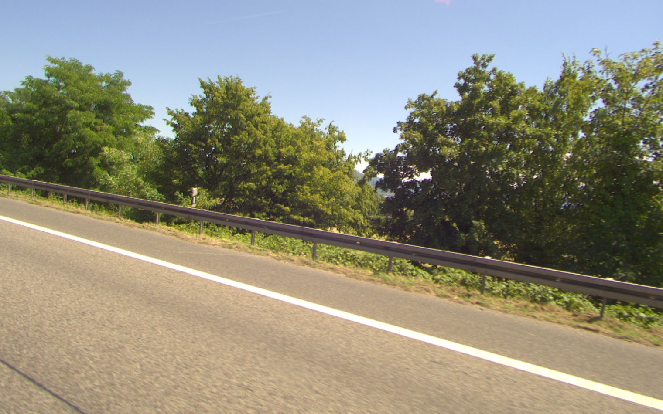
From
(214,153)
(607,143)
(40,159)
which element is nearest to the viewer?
(607,143)

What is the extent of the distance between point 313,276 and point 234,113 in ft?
36.9

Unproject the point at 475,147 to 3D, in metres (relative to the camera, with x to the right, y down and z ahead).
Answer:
(4.26, -1.70, 12.84)

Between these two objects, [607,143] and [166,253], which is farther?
[607,143]

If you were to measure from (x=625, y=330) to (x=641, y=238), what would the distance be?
542 centimetres

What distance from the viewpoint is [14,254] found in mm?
7038

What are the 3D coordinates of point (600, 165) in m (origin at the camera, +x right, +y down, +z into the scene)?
(7.62, -1.14, 12.36)

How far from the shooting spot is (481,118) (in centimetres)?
1331

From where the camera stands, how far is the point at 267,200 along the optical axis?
19.2m

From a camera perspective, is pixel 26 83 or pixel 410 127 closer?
pixel 410 127

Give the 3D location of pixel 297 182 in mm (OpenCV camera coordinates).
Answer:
(-1510, -1020, 18846)

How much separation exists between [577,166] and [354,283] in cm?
931

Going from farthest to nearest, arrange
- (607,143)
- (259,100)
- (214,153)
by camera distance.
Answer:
(259,100), (214,153), (607,143)

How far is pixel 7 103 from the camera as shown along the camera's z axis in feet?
90.0

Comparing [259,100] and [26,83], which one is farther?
[26,83]

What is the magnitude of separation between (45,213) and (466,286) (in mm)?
12984

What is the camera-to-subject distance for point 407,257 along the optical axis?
9.04 m

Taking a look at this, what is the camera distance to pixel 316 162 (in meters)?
18.6

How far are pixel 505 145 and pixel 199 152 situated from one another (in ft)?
38.7

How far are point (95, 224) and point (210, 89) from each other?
7.81 metres

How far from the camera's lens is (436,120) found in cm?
1432

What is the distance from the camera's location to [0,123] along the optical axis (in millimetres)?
27803

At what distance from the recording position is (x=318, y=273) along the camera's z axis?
9.08m
